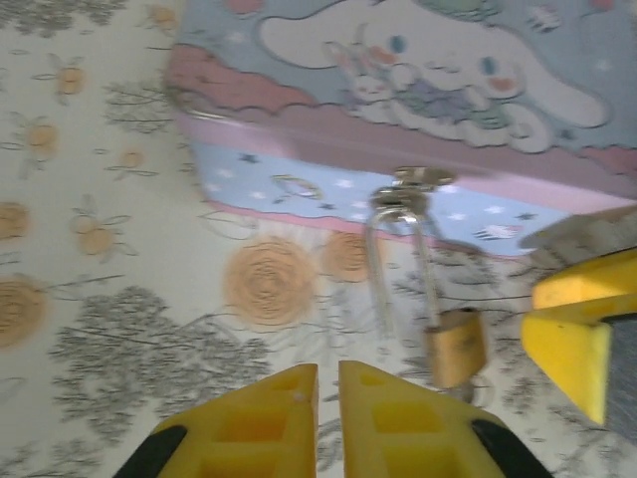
(1) How far away does the small brass padlock near <456, 346> sit from the point where this was shot in millimeters?
Solution: 159 millimetres.
(2) Looking at this photo, what's the depth of the pale blue picture tin near <418, 60> in millimeters?
Solution: 134 millimetres.
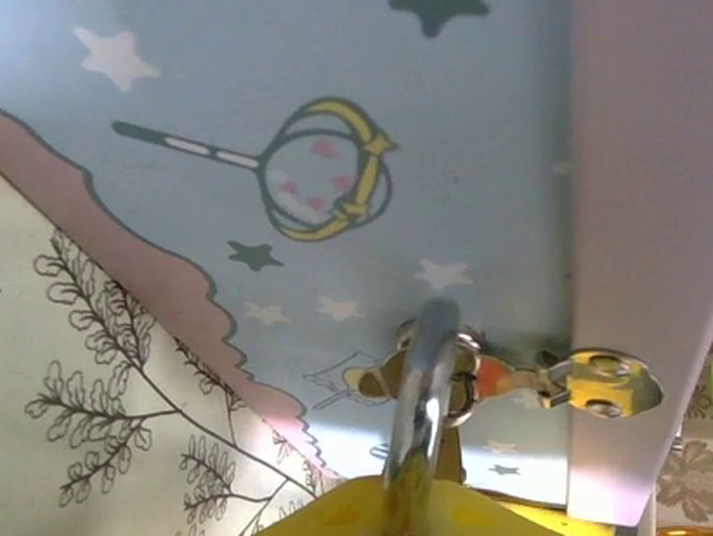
(3) How far away does the point at <569, 533> sit from the point where this was shot in millimeters?
Solution: 153 millimetres.
(4) Looking at this photo, what's the depth of the pale blue picture tin near <356, 65> in millimeters?
Solution: 52 millimetres.
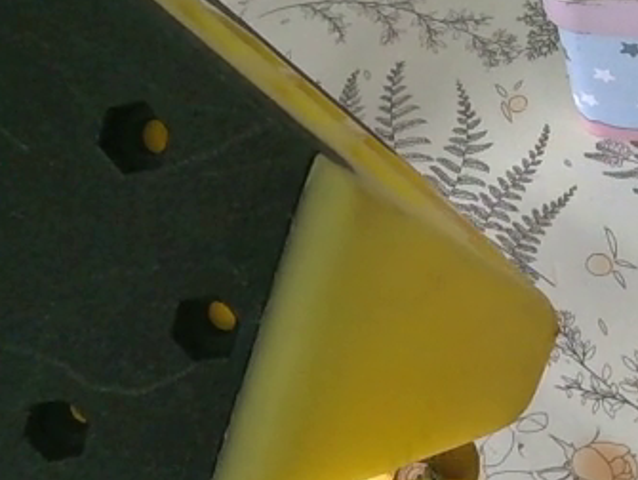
(5) How far away does the point at <109, 454> sit from the point where this was shot in millimeters?
Solution: 69 millimetres.
(6) Looking at this photo, what's the depth of the point at <608, 100> in millimeters?
Solution: 233 millimetres.
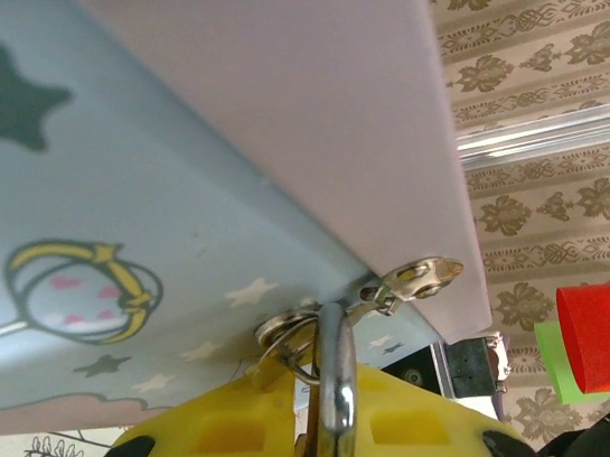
(7) How far away does the point at <498, 204> sit from the point where this was shot in millimeters?
Solution: 672 millimetres.
(8) Looking at this photo, what's the depth of the silvery shackle near <336, 386> in millimeters?
Solution: 62 millimetres.
